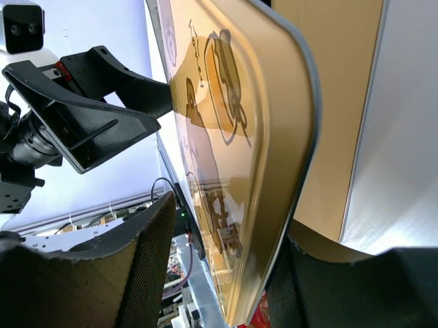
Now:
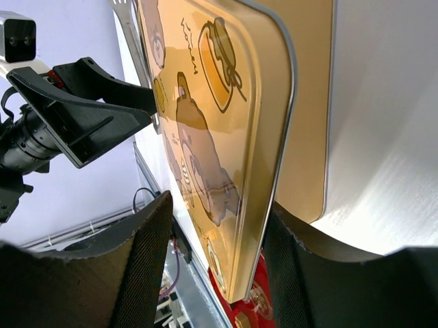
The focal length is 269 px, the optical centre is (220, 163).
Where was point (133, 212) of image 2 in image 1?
[150, 198]
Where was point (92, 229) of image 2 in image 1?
[110, 210]
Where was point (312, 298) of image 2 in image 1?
on the gripper
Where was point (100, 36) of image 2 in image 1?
[128, 19]
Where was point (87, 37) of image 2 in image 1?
[114, 20]
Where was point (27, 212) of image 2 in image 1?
[50, 190]
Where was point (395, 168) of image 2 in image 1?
out of view
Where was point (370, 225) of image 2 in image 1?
hidden
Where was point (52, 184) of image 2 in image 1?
hidden
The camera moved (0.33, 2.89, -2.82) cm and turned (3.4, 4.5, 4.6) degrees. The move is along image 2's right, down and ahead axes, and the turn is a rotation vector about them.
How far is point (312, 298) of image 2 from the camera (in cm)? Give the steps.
In image 1: it moves with the camera, so can't triangulate
Depth by eye ~ 6.3 cm
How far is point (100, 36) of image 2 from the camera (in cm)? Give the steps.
In image 1: (128, 19)
Lens distortion: small
Without the rotation = (128, 19) rotated by (-3.4, -4.5, -4.6) degrees = (96, 43)
Parallax in y = 43 - 36 = 7 px, too small to triangulate
Depth by eye ~ 61.6 cm
